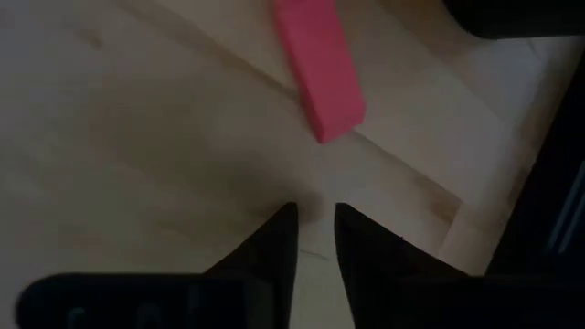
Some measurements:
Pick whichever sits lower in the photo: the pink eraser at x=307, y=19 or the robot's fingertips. the robot's fingertips
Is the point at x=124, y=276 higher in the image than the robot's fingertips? no
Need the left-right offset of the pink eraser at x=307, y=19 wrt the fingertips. left by 0.6 centimetres
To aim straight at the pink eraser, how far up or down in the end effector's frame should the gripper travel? up by 6.8 centimetres
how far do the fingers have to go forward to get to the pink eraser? 1.1 centimetres
